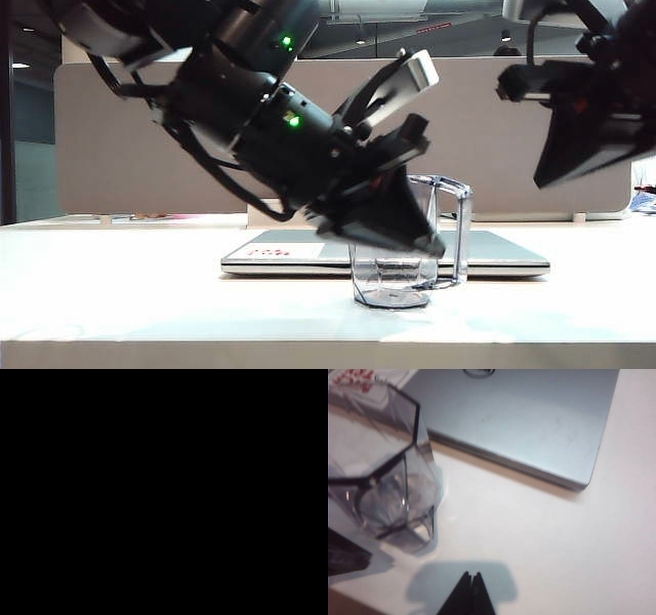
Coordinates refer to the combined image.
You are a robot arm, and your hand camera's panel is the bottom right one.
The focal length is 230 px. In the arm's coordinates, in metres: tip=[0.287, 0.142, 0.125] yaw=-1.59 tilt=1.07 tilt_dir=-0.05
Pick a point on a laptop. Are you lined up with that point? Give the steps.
Laptop: at (533, 426)
Where the gripper would land if lowered vertically: (476, 602)
Offset right in the picture ~ 0.051 m
Offset up in the picture ~ 0.167 m
Picture right, in the arm's axes = (cos(yaw), sin(yaw)) = (cos(-1.59), sin(-1.59)) = (-0.019, -1.000)
Picture up, in the arm's axes = (-sin(yaw), cos(yaw)) = (1.000, -0.019)
Move = offset right * picture right + offset up * picture up = 0.051 * (-0.019, -1.000) + 0.167 * (1.000, -0.019) = (0.166, -0.054) m
Target = tip + move = (0.287, 0.142) + (0.166, -0.054) = (0.453, 0.088) m
Distance to move = sqrt(0.166**2 + (-0.054)**2) = 0.175 m
Lined up (within 0.02 m)? 0.175 >= 0.02, so no
